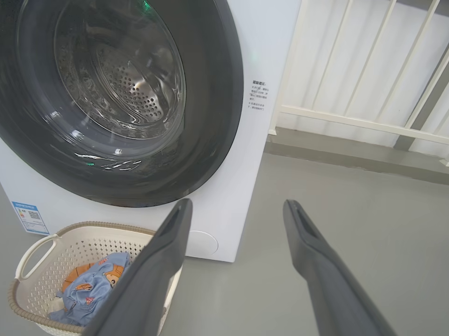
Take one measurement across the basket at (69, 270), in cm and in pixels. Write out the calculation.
Real span ≈ 22.1 cm
Opposite edges: (32, 321), (105, 222)
Span in the image = √((105 - 32)² + (321 - 222)²) = 123 px
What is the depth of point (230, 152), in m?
0.44
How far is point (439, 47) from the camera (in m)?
1.03
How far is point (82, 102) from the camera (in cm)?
48.2
